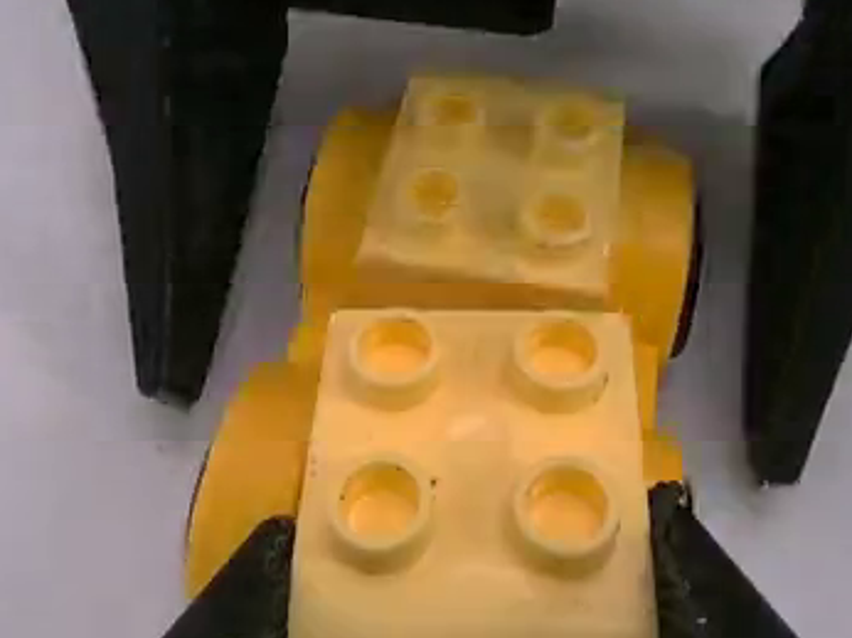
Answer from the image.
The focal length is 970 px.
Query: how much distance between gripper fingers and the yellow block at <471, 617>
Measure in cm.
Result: 1.5 centimetres
